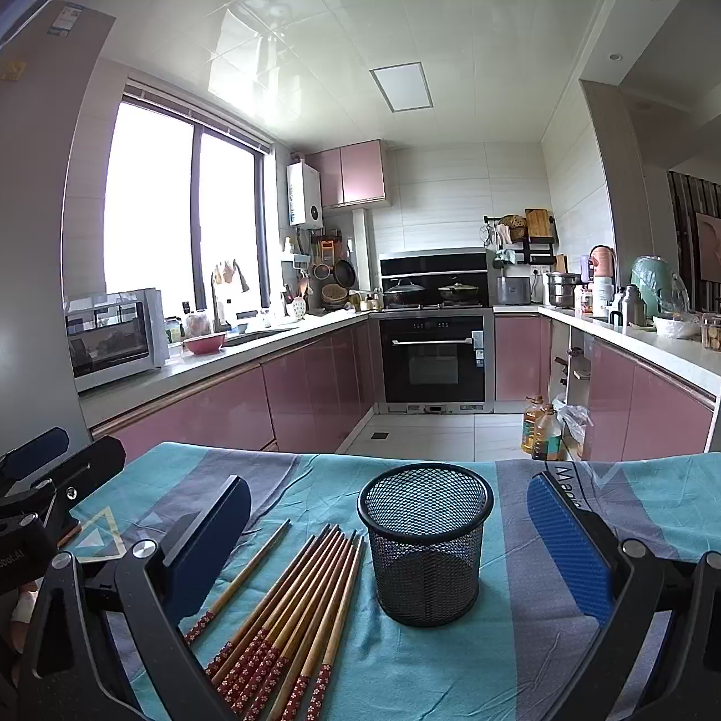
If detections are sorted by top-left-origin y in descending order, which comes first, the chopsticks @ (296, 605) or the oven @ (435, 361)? The chopsticks.
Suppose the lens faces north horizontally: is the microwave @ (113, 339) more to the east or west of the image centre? West.
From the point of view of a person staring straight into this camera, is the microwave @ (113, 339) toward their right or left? Right.
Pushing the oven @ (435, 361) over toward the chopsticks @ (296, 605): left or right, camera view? Left.
